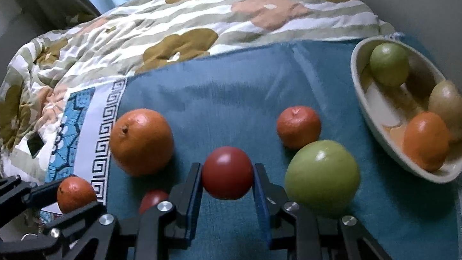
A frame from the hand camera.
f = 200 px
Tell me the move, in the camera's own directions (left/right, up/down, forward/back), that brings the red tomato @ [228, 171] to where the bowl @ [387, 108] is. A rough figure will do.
Right 18 centimeters, up 4 centimeters, forward 6 centimeters.
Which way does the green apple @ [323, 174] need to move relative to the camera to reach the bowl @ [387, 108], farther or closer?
Farther.
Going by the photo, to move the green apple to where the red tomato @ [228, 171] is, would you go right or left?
Left.
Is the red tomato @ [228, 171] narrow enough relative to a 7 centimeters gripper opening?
Yes.
